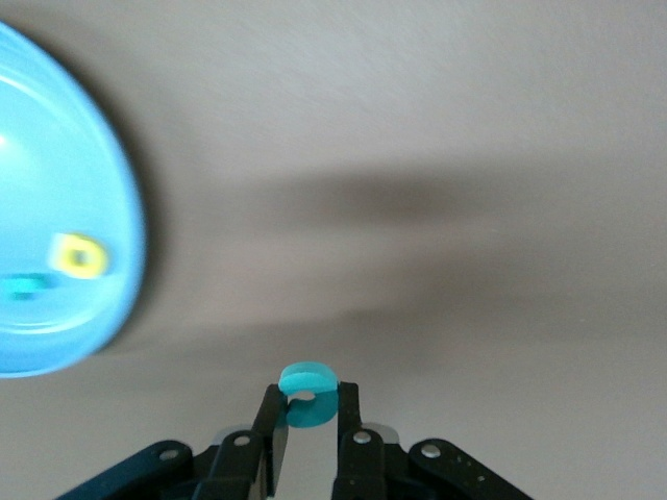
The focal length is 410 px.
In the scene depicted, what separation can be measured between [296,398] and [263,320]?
0.094 m

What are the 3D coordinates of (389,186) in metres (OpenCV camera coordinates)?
(0.028, -0.036, 0.212)

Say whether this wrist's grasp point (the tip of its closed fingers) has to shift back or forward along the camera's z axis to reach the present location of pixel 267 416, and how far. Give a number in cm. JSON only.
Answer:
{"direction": "back", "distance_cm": 3.0}

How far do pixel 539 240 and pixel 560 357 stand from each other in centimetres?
7.5

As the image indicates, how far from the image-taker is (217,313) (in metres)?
0.241

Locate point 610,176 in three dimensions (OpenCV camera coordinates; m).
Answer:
(0.139, -0.040, 0.203)

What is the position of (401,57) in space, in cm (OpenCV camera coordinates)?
(3.1, -9.5, 19.3)

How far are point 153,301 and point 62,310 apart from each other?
0.177ft

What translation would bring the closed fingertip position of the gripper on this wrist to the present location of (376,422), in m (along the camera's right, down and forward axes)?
(0.036, 0.045, 0.093)

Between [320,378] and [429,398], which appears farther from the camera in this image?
[429,398]

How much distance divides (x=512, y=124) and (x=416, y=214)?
6.4 cm

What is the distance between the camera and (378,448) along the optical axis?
114mm

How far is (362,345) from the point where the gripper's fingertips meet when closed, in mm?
82

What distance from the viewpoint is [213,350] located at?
9.83 inches

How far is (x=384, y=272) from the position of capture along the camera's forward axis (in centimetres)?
22.7

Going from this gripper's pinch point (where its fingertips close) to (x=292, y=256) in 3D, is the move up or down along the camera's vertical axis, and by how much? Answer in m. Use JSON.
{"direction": "up", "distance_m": 0.061}

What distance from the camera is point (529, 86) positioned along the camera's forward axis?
193 millimetres

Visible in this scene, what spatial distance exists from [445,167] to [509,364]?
4.87 inches

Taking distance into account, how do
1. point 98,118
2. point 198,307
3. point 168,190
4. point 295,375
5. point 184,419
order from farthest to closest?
point 184,419 → point 198,307 → point 168,190 → point 98,118 → point 295,375

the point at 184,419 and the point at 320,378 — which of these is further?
the point at 184,419

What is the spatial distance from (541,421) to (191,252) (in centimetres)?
23.6

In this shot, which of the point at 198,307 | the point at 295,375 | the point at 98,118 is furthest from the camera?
the point at 198,307

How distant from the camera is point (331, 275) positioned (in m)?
0.230

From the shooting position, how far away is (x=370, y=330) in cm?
23.8

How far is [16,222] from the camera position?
0.741ft

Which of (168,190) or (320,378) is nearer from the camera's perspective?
(320,378)

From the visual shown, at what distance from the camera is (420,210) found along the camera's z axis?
21.5 centimetres
